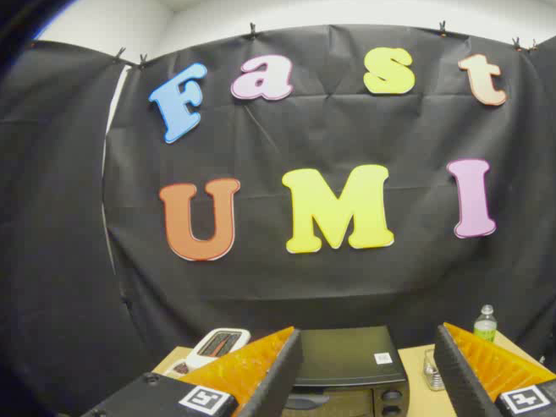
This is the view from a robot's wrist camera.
Query: The white tray near x=218, y=342: less than 30 centimetres from camera?
Options: Yes | No
Result: No
Query: What distance separates the black toaster oven near x=348, y=378 from the camera?
Options: 10.3 centimetres | 5.4 centimetres | 19.6 centimetres | 37.6 centimetres
Result: 37.6 centimetres
Query: Give me the range from the camera to the green label near x=485, y=324.
Options: 77.8 centimetres | 16.4 centimetres | 27.6 centimetres | 46.3 centimetres
Result: 46.3 centimetres
Query: Let me know how far beyond pixel x=211, y=354 pixel x=338, y=218 sits along the viewing direction.
Options: 31.8 centimetres | 61.9 centimetres
Result: 31.8 centimetres
Query: In this photo, does pixel x=428, y=367 lie less than 78 centimetres from the point the shot was taken from?
Options: No | Yes
Result: Yes
